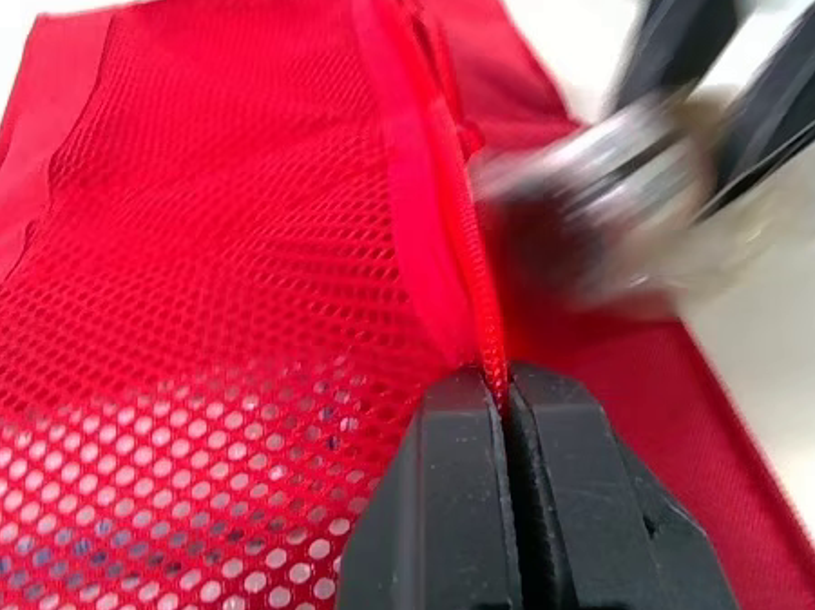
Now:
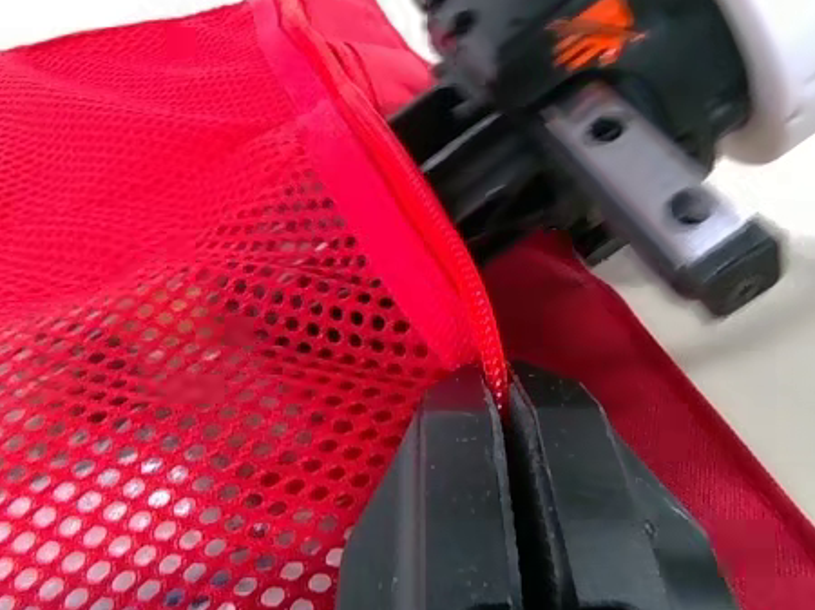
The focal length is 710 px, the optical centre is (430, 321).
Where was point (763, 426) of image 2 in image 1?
out of view
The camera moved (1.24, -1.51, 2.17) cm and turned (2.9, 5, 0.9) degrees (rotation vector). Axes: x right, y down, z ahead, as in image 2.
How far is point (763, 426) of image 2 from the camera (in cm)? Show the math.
Match in image 1: out of view, so can't triangulate
Depth by eye ≈ 12.4 cm
